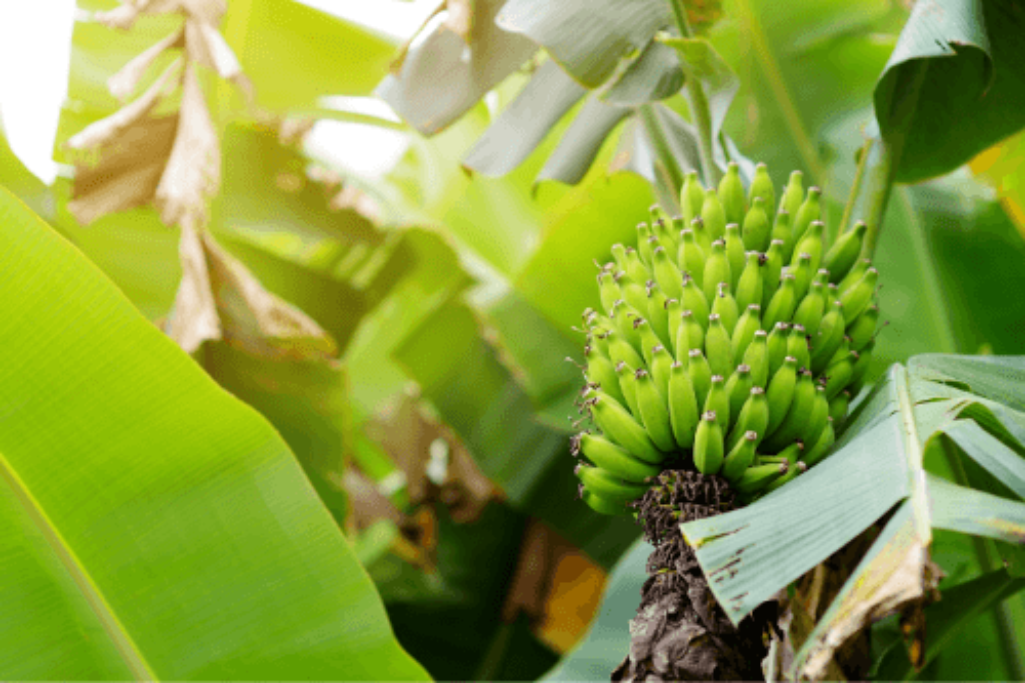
Tell me how far into the scene the unripe banana at pixel column 681, row 407 sits, measured from the camera. Roughly is fine. 5 ft.
Wider than 0.085 ft? I mean the unripe banana at pixel column 681, row 407. Answer yes or no. Yes.
Determine whether the banana bunch is wider than 1 ft. Answer yes or no. Yes.
